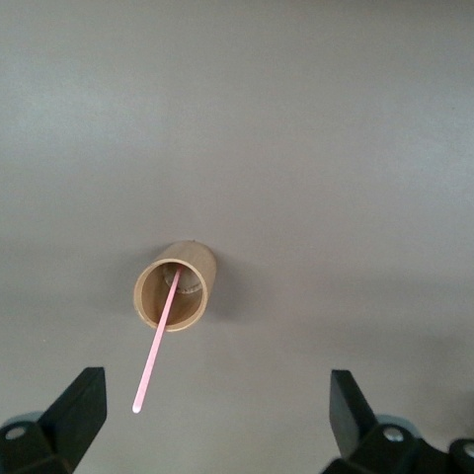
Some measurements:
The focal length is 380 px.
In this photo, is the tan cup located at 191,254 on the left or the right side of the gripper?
Left
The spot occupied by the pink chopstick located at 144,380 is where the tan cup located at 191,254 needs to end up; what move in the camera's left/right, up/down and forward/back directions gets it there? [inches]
Left by 1.2 inches / down by 4.6 inches / back by 3.7 inches
